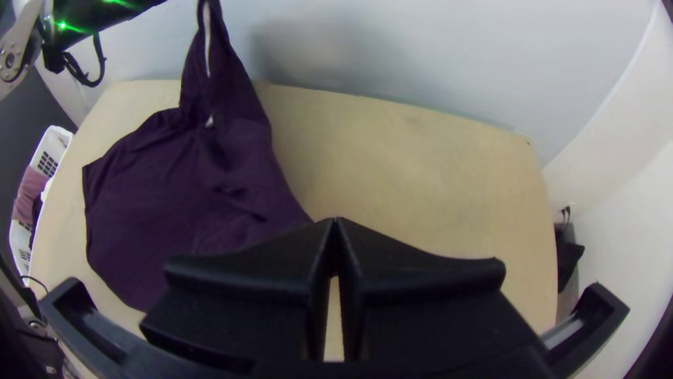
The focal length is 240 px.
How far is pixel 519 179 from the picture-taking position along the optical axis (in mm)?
365

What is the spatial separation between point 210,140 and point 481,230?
44.8 centimetres

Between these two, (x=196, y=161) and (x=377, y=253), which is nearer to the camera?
(x=377, y=253)

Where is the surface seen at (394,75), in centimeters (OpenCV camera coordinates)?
(11.4, -17.0, 45.0)

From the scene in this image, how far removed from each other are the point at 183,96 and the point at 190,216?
0.721ft

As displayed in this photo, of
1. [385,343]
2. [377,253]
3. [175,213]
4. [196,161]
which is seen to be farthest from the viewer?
[196,161]

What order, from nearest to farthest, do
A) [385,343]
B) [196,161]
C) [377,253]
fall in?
[385,343] < [377,253] < [196,161]

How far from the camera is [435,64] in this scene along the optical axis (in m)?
0.411

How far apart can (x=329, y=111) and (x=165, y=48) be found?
1.427 ft

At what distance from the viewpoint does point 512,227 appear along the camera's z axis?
315 millimetres

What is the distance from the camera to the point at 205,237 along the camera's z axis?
0.281 m

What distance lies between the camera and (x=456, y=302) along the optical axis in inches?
1.46

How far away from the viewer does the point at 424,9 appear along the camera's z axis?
322mm

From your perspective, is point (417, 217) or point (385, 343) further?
point (417, 217)

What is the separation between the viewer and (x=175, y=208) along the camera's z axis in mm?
305

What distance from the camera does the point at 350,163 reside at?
368mm

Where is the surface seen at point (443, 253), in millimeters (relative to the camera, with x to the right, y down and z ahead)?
(149, 129, 297)

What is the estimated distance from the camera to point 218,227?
11.34 inches

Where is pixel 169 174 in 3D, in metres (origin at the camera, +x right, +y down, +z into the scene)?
(-0.281, 0.023, 0.332)

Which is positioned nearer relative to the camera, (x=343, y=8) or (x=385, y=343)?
(x=385, y=343)

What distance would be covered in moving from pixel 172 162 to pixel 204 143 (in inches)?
2.88

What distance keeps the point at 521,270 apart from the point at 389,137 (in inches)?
12.89

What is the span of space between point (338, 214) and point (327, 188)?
1.65 inches
